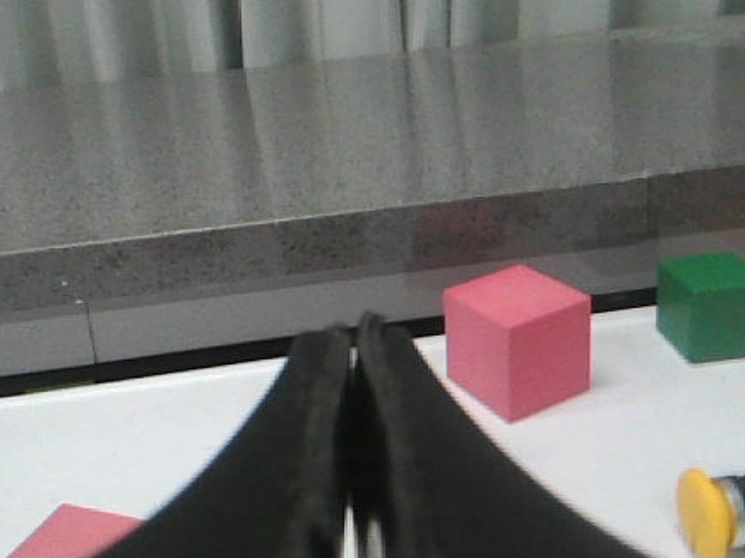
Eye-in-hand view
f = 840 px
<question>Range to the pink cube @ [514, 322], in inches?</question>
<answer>17.9 in</answer>
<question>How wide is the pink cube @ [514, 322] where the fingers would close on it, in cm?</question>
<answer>8.1 cm</answer>
